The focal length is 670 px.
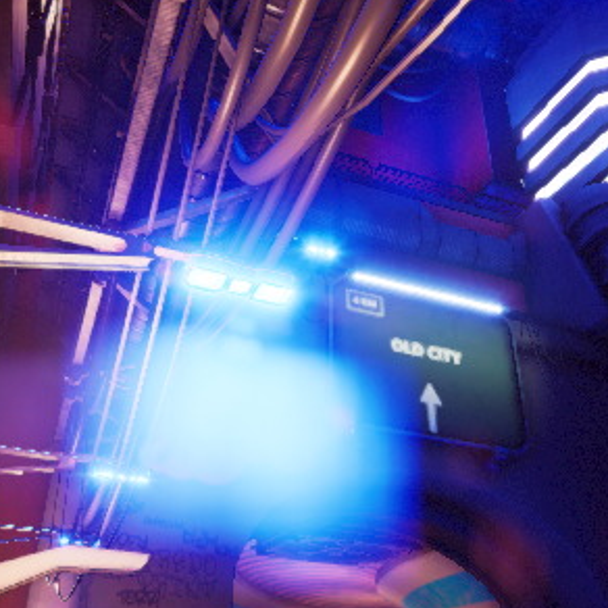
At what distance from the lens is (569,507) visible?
24.3 meters

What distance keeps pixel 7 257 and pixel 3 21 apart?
8.83 meters

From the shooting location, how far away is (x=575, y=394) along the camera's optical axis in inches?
1066

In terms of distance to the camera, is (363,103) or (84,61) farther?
(84,61)

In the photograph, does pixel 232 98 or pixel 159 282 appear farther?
pixel 159 282

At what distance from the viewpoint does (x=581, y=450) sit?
84.7ft

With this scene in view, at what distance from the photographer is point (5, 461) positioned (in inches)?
759

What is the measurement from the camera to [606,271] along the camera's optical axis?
27956 millimetres

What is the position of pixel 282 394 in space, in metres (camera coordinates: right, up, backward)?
(-0.82, -3.02, -21.86)

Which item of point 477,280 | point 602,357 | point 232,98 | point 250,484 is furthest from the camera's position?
point 477,280

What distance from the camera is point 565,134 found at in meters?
39.1

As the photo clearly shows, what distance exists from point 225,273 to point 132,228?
16.2 feet

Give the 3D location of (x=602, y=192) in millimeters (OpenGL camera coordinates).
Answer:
(12559, 4671, -30125)

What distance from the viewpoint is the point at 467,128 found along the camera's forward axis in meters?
45.3

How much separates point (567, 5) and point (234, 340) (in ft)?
106

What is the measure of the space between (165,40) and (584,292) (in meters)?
25.3

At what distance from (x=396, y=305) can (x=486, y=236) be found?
905 cm

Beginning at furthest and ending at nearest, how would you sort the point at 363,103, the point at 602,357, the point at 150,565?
1. the point at 602,357
2. the point at 150,565
3. the point at 363,103

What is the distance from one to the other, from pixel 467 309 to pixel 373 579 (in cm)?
2089

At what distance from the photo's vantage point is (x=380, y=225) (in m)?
29.4

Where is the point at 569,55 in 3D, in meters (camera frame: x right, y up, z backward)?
(14.51, 13.75, -39.49)

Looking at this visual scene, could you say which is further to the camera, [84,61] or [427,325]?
[427,325]

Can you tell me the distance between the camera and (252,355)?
72.6 ft
